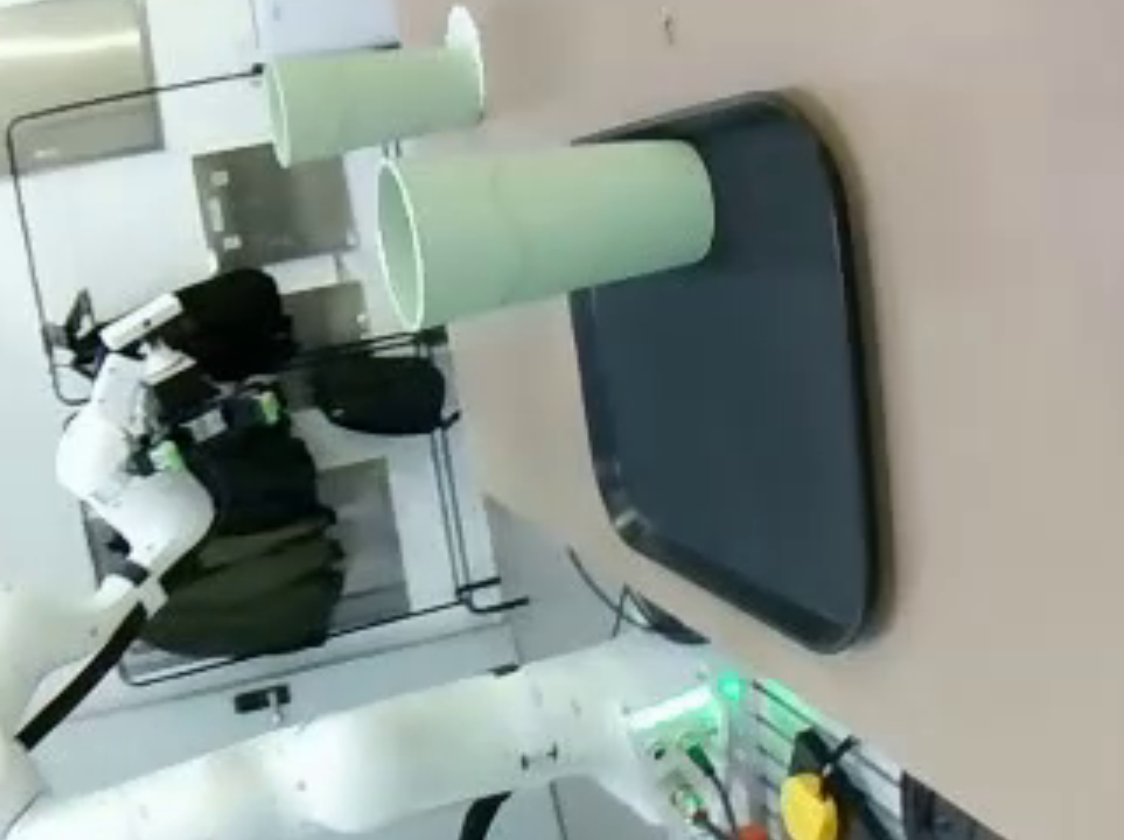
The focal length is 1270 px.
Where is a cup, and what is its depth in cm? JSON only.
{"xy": [491, 232], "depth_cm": 57.4}
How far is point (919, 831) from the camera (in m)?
0.817
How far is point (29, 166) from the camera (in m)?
3.821
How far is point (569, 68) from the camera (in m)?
0.755
